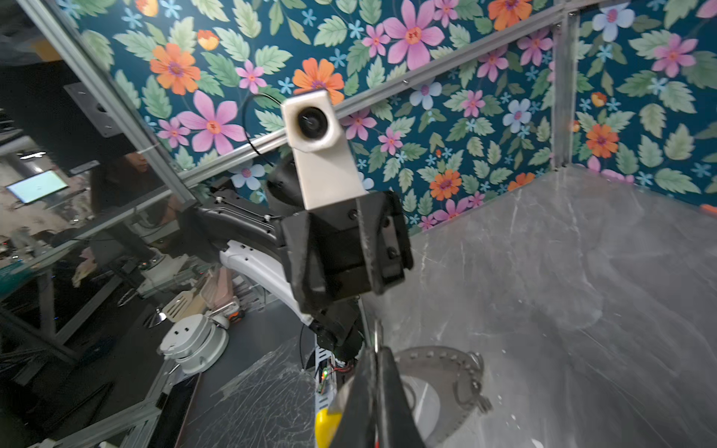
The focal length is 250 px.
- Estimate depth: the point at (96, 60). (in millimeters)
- ~490 millimeters
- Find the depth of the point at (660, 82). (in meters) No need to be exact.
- ~0.52 meters
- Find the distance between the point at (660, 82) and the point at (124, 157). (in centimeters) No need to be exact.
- ~124 centimeters
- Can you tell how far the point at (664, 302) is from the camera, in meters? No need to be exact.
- ~0.40 meters
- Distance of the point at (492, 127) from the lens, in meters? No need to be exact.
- ~0.74 meters
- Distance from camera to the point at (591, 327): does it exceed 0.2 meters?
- yep
